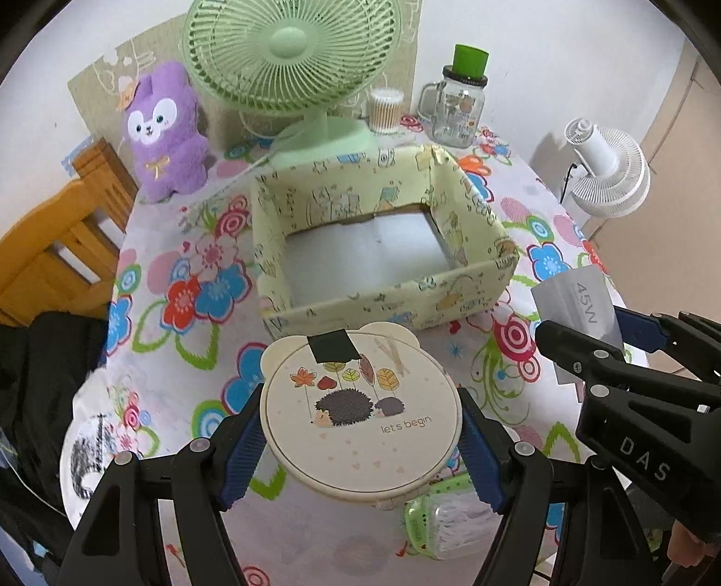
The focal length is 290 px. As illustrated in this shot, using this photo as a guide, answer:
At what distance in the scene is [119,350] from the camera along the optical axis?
255 millimetres

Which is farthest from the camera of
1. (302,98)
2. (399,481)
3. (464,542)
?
(302,98)

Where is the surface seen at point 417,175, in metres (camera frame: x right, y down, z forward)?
(0.062, -0.129, 0.288)

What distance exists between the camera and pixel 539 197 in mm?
386

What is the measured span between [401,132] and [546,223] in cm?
29.1

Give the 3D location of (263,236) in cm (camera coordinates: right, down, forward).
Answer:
(-7.5, -4.5, 21.2)

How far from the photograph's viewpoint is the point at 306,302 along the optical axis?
277mm

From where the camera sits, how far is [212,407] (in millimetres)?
233

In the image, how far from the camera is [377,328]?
0.420 ft

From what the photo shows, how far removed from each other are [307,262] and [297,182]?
86mm

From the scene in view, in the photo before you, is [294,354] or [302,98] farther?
[302,98]

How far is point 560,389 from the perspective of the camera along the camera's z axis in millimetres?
242

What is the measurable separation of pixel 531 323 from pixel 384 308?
19.6 centimetres

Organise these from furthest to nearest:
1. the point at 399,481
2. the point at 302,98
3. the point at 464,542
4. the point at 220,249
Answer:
the point at 220,249 > the point at 302,98 > the point at 464,542 > the point at 399,481

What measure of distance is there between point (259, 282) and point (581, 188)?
2.698 feet

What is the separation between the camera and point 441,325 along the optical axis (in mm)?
278

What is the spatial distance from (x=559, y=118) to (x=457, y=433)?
2.980 feet

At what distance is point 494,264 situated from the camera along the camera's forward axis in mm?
194

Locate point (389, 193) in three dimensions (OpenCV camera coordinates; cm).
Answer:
(3.2, -11.0, 30.1)

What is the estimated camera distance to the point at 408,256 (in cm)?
30.9

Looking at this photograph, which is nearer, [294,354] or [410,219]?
[294,354]

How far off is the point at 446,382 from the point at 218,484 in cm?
8.8

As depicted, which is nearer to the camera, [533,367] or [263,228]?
[263,228]
